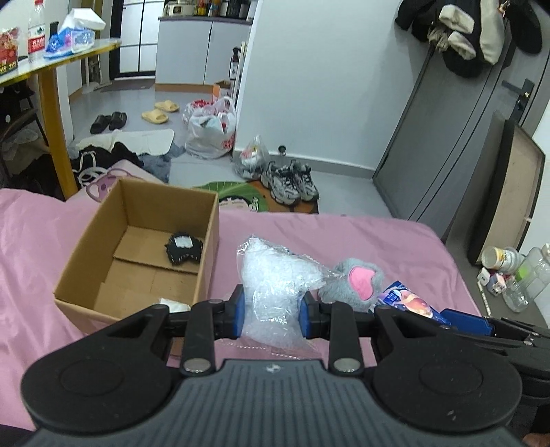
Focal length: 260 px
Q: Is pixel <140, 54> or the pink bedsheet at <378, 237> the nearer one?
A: The pink bedsheet at <378, 237>.
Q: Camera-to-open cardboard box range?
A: Approximately 0.27 m.
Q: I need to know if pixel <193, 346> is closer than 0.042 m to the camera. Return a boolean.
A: False
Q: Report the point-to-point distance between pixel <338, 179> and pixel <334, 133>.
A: Approximately 0.28 m.
